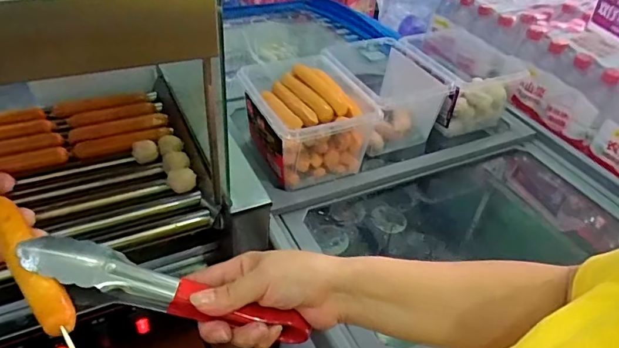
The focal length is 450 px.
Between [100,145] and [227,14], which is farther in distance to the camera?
[227,14]

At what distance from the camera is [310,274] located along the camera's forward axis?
344mm

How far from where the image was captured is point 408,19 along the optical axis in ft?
4.603

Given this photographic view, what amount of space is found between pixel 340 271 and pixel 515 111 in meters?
0.716

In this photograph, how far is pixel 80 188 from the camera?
1.877 ft

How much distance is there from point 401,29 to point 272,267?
1261 millimetres

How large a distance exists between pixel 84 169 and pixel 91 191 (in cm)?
4.1

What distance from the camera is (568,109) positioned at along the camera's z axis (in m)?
0.881

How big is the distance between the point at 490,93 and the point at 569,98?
20.5 centimetres

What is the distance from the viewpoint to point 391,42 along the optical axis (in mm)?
837

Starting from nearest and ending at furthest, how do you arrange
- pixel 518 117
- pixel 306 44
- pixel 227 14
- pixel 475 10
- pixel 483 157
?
pixel 483 157, pixel 518 117, pixel 475 10, pixel 227 14, pixel 306 44

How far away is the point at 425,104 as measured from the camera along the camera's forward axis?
722 mm

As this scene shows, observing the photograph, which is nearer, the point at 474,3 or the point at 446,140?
the point at 446,140

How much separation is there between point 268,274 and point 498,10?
941 mm

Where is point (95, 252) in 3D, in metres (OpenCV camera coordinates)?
(-0.168, 0.061, 0.351)

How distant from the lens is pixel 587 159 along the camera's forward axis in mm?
826

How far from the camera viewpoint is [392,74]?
0.813 m

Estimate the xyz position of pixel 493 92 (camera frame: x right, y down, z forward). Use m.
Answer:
(0.324, -0.143, 0.788)

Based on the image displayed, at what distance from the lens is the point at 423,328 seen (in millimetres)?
361

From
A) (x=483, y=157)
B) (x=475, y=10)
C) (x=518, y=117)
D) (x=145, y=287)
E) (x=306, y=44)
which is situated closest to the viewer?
(x=145, y=287)

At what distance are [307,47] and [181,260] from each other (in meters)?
1.265

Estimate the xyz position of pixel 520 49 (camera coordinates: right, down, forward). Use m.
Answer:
(0.452, -0.267, 0.957)

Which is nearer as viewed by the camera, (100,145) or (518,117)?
(100,145)
